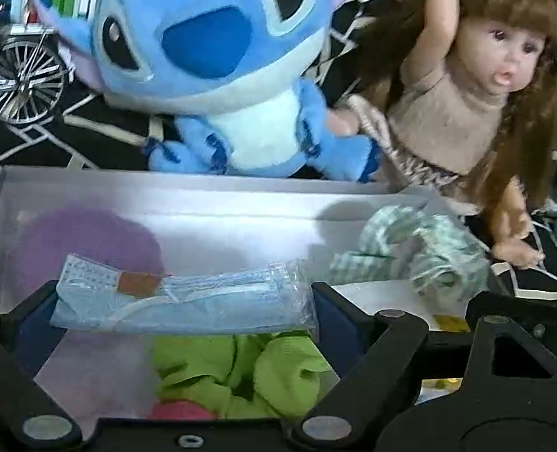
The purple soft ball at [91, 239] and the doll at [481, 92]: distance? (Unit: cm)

29.6 cm.

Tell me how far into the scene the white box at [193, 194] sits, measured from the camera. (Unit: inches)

10.8 in.

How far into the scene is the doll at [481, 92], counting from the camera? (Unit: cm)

33.7 cm.

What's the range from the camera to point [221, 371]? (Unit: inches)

7.5 in.

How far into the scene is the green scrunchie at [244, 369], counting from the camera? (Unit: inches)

7.7 in.

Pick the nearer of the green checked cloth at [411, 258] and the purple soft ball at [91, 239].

The purple soft ball.

